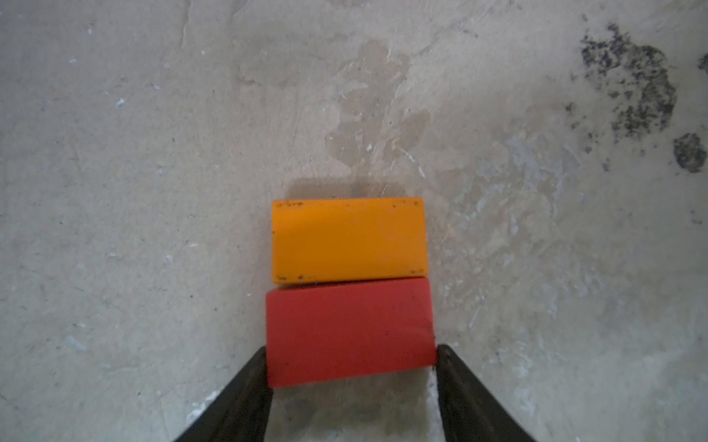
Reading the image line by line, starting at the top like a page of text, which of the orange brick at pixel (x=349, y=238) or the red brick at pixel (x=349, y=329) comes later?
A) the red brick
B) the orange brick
A
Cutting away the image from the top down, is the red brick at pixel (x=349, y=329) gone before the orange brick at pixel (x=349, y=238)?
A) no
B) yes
A
